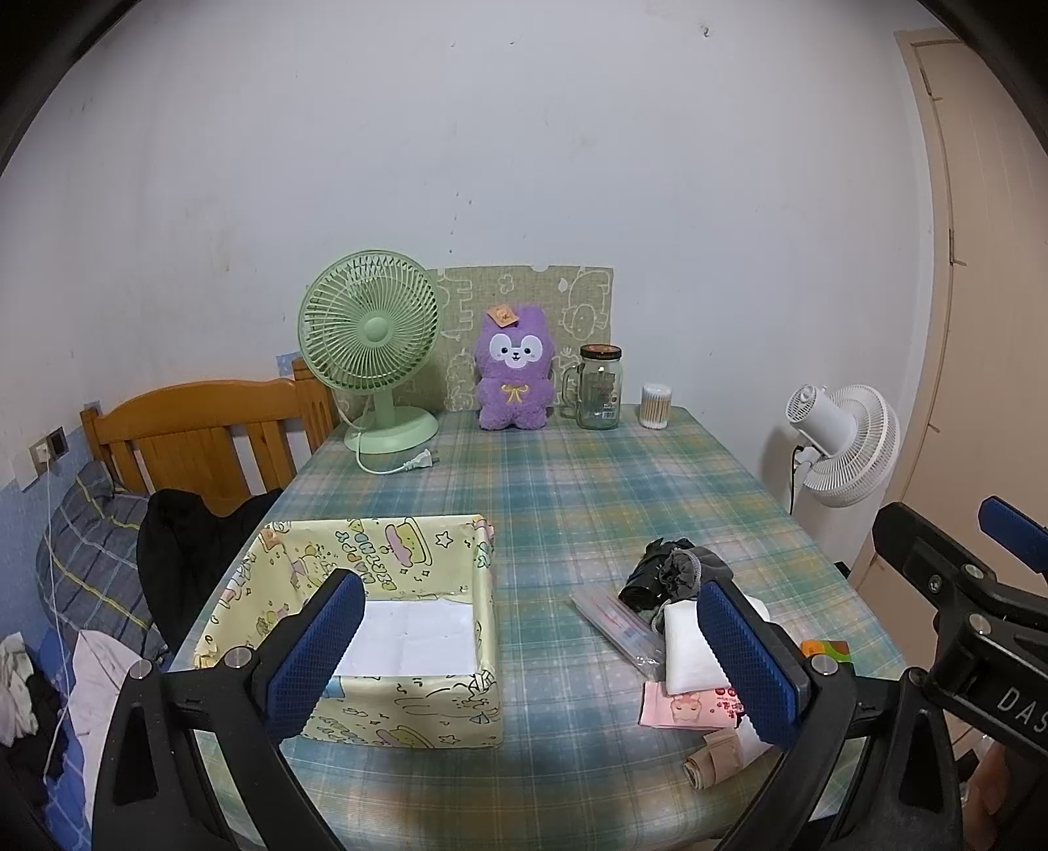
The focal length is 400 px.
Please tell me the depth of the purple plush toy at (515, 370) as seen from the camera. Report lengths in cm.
about 67.0 cm
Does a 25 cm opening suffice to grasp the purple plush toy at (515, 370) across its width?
yes
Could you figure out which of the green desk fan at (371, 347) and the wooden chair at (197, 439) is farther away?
the wooden chair
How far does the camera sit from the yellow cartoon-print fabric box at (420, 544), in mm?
about 313 mm
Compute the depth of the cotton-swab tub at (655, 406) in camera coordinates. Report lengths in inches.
about 27.2 in
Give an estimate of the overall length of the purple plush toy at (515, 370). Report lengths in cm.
about 21.9 cm
